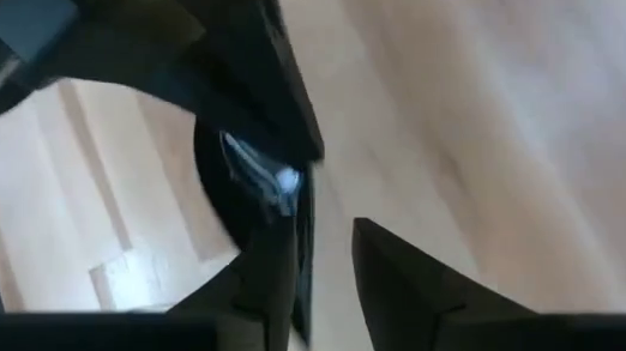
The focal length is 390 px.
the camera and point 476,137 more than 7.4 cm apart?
yes
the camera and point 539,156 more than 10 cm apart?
yes
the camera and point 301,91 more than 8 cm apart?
yes
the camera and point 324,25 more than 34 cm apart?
no
